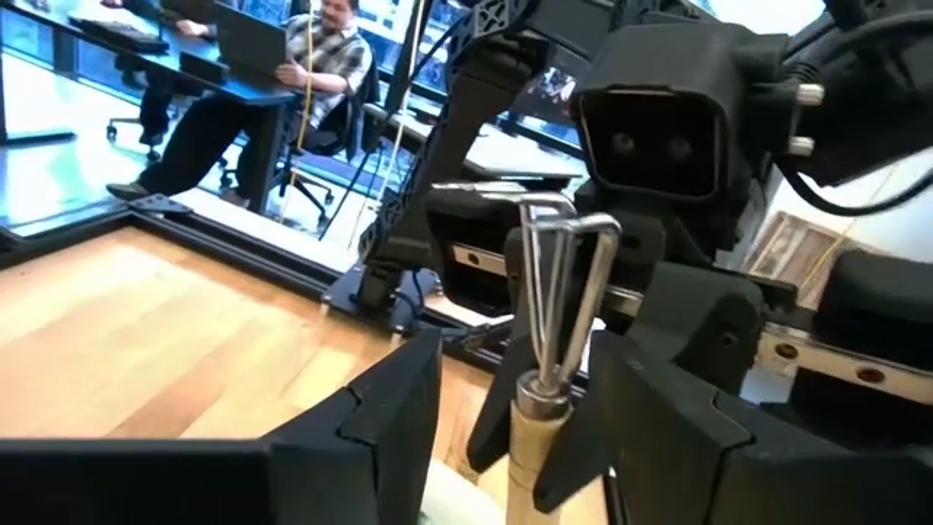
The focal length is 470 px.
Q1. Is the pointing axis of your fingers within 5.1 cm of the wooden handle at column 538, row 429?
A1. Yes.

